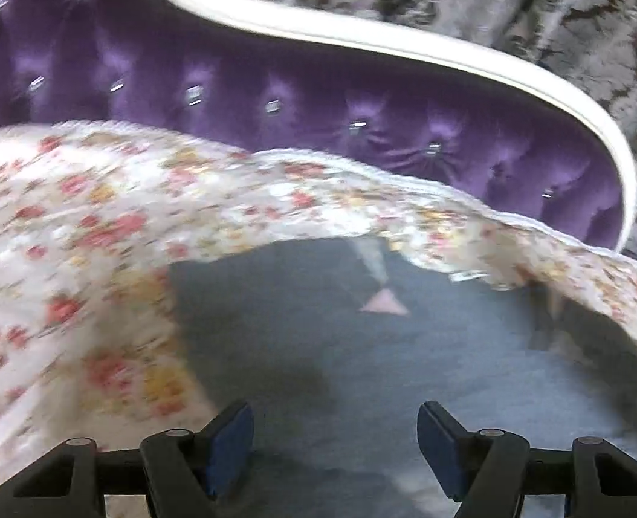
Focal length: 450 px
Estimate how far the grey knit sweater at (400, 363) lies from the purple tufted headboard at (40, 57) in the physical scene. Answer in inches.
18.6 in
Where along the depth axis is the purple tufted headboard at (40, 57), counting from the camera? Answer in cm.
38.9 cm
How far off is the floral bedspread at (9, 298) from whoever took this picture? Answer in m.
0.226 m
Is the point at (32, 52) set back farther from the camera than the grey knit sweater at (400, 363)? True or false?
True
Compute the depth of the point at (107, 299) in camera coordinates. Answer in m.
0.246 m
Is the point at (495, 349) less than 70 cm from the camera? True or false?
True
